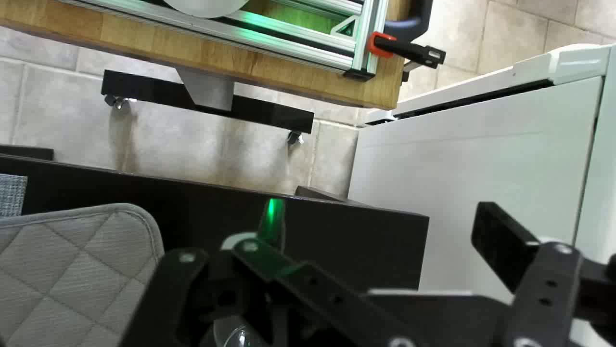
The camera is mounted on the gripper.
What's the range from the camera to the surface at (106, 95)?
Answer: About 102.3 centimetres
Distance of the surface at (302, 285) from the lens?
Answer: About 8.9 centimetres
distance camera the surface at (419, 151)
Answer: About 85.5 centimetres
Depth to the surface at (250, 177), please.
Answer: About 114.7 centimetres
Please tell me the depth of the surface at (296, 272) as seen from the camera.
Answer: About 9.4 centimetres
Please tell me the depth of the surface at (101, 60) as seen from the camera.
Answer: About 102.8 centimetres
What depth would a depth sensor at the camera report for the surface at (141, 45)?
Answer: About 45.3 centimetres
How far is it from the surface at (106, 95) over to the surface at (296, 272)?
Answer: About 112.7 centimetres
